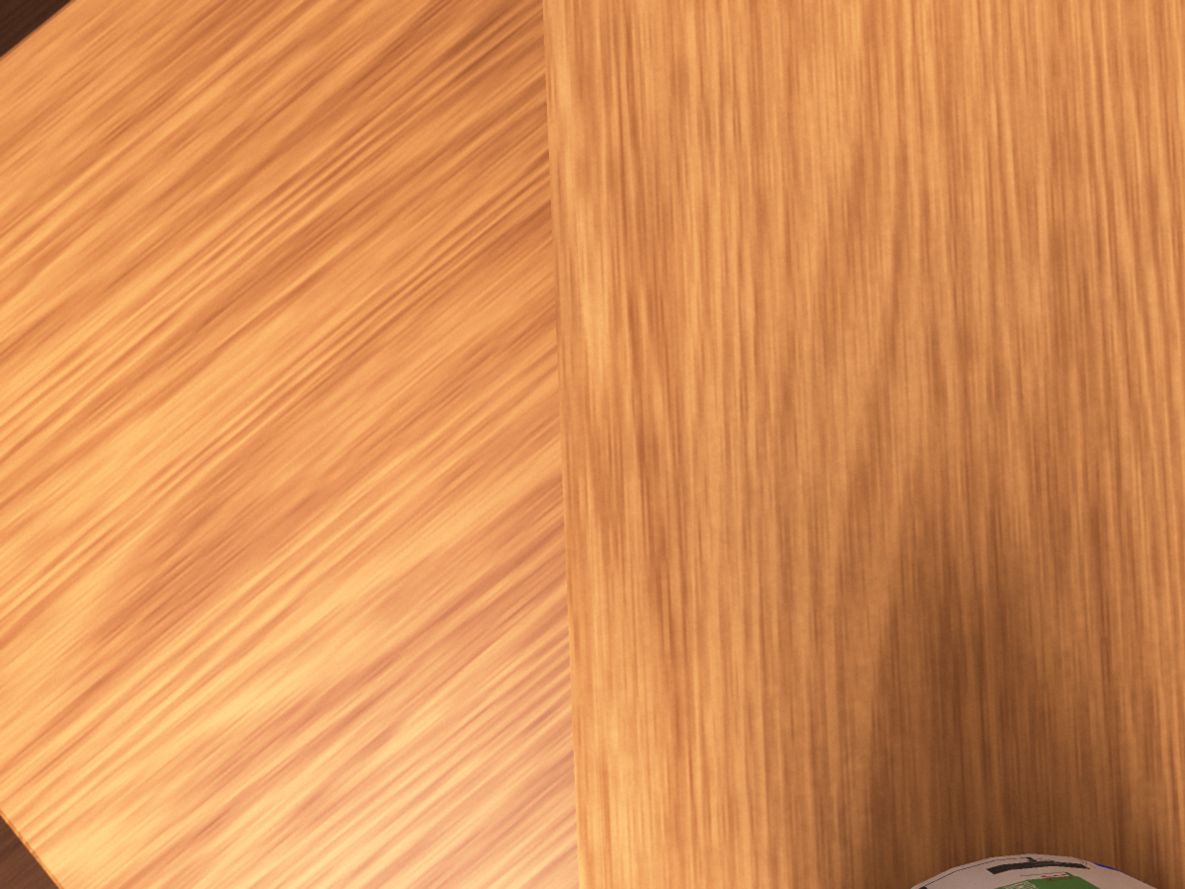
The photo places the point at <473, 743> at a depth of 101.7 cm.
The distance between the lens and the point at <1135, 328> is 41.1 cm.
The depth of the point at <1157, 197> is 41.2 cm.
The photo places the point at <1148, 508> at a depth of 40.9 cm.
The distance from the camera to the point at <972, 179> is 41.3 cm.
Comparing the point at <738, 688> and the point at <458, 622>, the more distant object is the point at <458, 622>.
